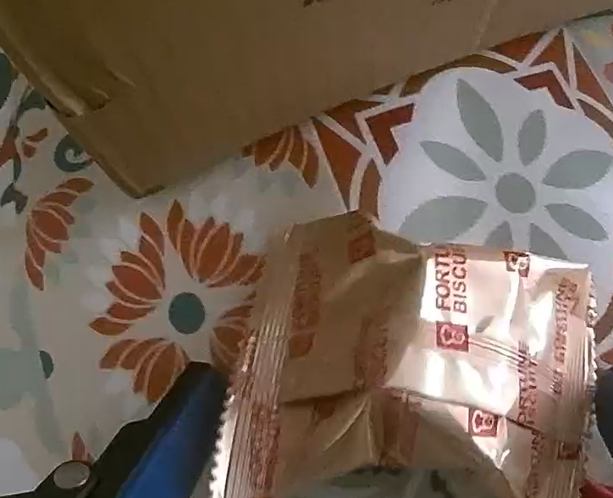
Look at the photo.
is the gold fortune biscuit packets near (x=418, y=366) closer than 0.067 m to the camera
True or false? False.
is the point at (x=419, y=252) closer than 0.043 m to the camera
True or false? False.
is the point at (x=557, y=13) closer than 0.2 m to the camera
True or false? True.
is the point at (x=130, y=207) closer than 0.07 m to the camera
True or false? False.
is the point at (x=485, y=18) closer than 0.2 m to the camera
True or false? True.
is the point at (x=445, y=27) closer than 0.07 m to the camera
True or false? False.
